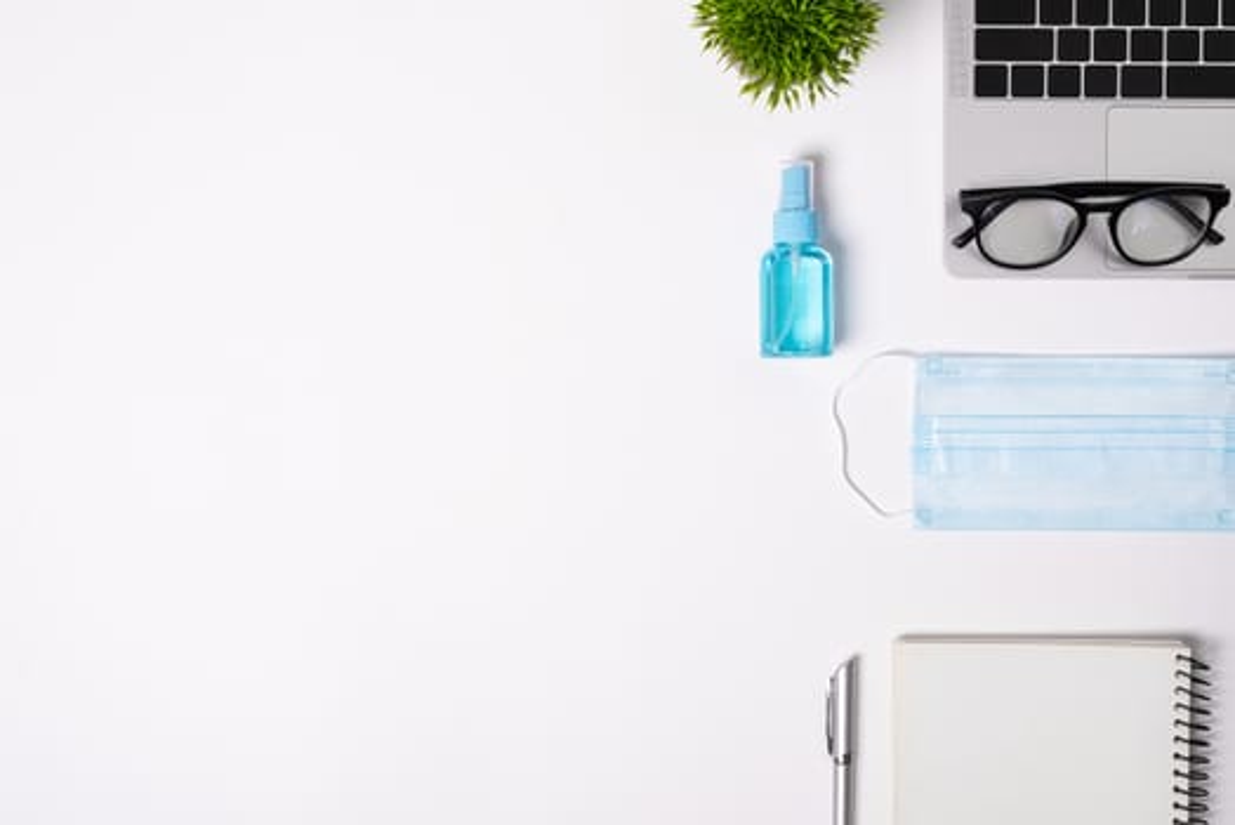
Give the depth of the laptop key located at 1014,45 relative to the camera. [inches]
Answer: Approx. 37.9 in.
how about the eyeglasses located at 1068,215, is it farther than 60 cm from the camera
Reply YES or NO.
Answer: YES.
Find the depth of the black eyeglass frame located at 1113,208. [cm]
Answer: Approx. 96.0 cm.
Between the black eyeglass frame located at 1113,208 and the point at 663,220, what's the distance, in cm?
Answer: Approx. 23.6 cm.
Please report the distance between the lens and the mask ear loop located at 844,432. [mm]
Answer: Approx. 1007 mm.
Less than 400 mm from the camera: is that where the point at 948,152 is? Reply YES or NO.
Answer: NO.
